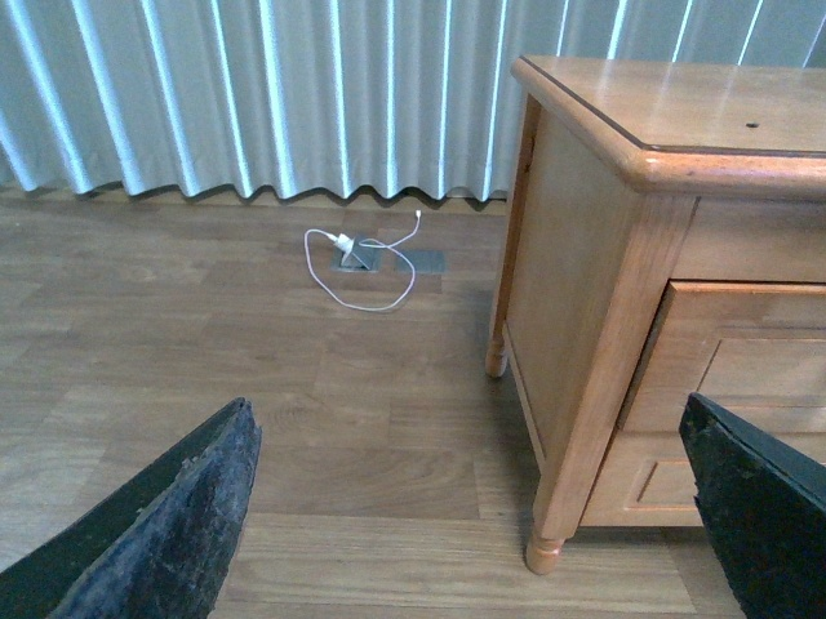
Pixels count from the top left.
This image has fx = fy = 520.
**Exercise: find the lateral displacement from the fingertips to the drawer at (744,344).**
Right by 0.252 m.

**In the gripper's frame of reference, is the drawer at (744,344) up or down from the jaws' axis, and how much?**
Down by 0.151 m.

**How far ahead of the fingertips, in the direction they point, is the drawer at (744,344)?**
0.259 m.

